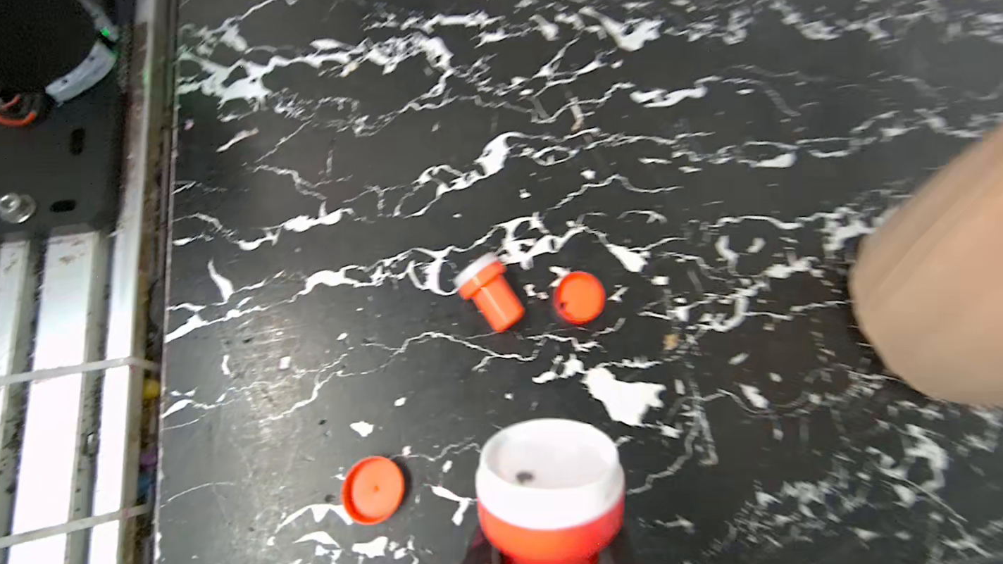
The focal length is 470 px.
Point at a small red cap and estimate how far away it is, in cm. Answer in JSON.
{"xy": [372, 487], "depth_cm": 21.7}
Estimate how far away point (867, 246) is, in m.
0.283
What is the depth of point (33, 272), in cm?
22.9
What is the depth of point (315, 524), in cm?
21.1
